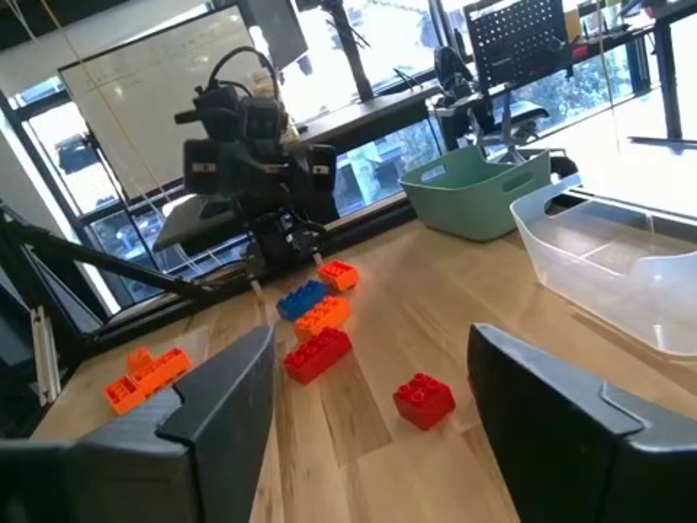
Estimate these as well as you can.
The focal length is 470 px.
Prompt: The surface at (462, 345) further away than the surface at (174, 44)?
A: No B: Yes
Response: A

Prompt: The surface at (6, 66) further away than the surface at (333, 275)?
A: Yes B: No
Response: A

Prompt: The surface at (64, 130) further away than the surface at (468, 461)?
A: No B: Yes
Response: B

